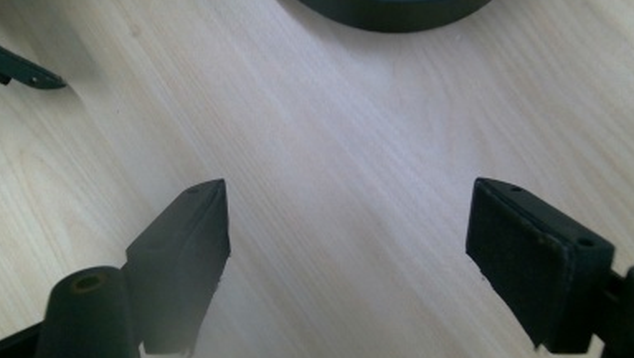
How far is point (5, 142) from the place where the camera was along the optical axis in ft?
0.587

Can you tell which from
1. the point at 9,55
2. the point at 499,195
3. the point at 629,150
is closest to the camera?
the point at 499,195

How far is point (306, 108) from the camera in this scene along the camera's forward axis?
0.177 m

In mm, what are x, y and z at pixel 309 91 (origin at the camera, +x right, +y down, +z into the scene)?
(-4, -43, 177)

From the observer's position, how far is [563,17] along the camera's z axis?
0.177m

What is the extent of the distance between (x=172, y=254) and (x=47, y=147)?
0.521 feet

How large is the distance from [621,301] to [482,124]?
12.5 cm

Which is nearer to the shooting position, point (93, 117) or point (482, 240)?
point (482, 240)

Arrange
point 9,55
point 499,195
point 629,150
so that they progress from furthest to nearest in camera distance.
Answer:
point 629,150 > point 9,55 > point 499,195

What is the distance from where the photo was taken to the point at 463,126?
0.574 feet

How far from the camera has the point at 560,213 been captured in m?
0.076

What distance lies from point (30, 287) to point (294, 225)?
5.25 inches

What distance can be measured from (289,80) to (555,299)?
5.65 inches

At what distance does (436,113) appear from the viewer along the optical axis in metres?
0.176

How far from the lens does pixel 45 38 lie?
0.182 metres

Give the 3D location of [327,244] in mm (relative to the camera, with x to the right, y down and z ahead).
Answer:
(5, 32, 173)

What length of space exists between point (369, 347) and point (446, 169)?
93 millimetres

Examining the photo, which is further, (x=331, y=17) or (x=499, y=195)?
(x=331, y=17)

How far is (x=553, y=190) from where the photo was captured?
6.80 inches

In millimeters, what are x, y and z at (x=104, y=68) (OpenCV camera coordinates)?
(-107, -56, 180)

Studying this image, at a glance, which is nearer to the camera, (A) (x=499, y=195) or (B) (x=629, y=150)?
(A) (x=499, y=195)

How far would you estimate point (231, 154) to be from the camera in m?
0.176
